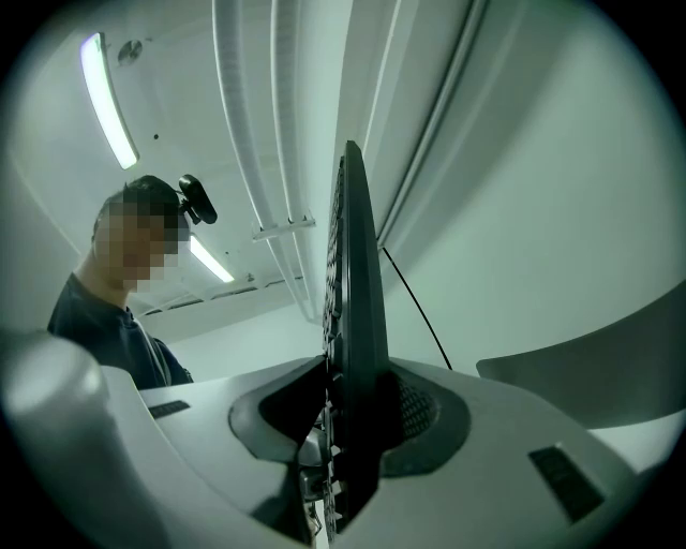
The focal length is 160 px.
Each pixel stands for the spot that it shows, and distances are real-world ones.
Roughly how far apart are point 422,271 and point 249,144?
99.0cm

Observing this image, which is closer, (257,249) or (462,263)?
(462,263)

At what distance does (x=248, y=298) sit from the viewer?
8.298ft

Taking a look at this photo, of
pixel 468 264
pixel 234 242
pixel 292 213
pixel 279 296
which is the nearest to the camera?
pixel 468 264

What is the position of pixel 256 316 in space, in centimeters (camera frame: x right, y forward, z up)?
(-138.1, 237.5, -68.5)

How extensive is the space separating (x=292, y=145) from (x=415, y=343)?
1273 millimetres

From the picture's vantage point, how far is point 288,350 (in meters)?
2.15

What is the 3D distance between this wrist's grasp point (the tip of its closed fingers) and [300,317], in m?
2.56

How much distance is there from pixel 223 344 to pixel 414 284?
8.735 feet

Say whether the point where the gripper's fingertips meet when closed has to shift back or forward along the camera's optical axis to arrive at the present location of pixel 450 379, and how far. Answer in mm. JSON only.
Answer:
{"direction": "back", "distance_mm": 43}

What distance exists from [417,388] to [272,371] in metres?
0.07

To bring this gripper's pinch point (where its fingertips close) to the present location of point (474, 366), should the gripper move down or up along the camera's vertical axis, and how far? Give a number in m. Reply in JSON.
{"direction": "down", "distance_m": 0.346}

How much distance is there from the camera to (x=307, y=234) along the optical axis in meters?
1.13

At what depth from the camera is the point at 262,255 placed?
7.858ft

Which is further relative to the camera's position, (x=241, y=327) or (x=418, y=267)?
(x=241, y=327)

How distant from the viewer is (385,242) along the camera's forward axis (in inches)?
41.49

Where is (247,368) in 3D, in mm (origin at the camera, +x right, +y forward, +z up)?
(-1341, 1887, -1316)

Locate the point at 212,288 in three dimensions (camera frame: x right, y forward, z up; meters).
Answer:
(-2.202, 2.309, -0.253)

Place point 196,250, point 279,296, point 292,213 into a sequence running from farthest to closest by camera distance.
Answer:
point 279,296, point 196,250, point 292,213

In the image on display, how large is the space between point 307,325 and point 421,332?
1.92 meters

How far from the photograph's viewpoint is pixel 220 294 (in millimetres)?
2416

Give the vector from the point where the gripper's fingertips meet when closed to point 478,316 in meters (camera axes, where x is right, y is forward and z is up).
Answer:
(0.532, 0.406, -0.113)

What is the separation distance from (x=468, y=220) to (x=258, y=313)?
2.77 meters

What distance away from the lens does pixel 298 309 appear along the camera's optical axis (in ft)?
8.44

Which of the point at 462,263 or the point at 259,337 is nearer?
the point at 462,263

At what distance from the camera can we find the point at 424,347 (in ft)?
2.79

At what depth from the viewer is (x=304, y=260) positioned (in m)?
1.38
